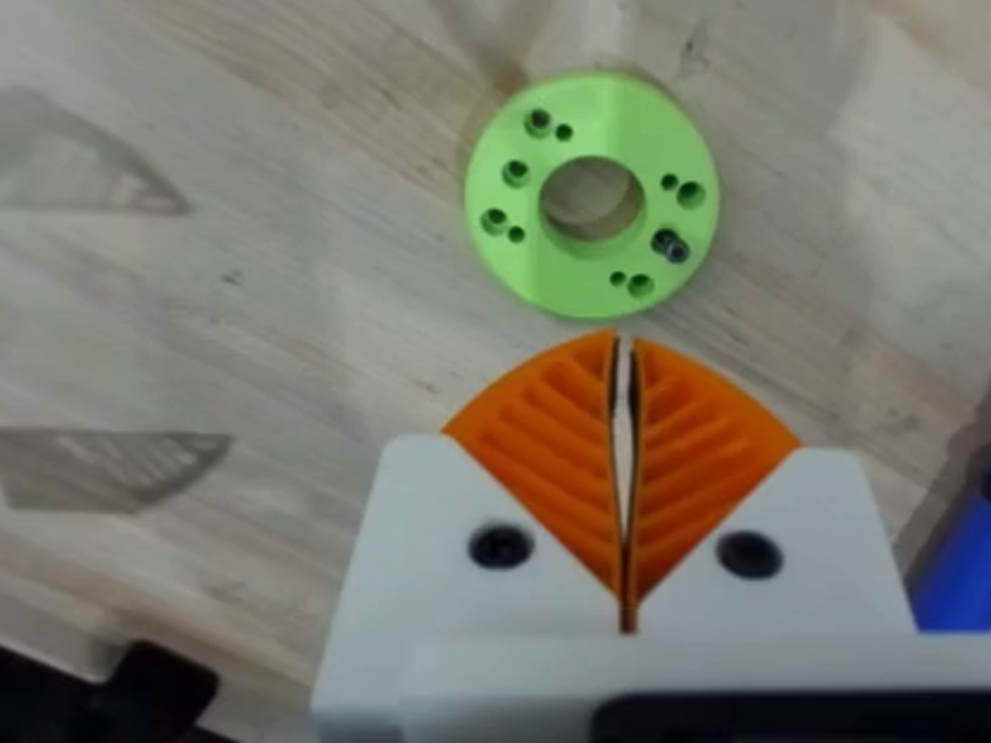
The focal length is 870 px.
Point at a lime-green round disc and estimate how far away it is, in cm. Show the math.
Location: (580, 115)
Endpoints: (465, 195), (718, 195)
Size in pixels = 718 - 465 = 253 px
Actual size ≈ 8.9 cm
Depth = focal length · actual size / size in pixels = 870 · 8.9 / 253 = 30.6 cm
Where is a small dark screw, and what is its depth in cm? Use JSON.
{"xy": [501, 544], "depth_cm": 11.7}
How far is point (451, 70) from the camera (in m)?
0.30
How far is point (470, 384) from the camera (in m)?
0.36
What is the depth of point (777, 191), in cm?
32.7
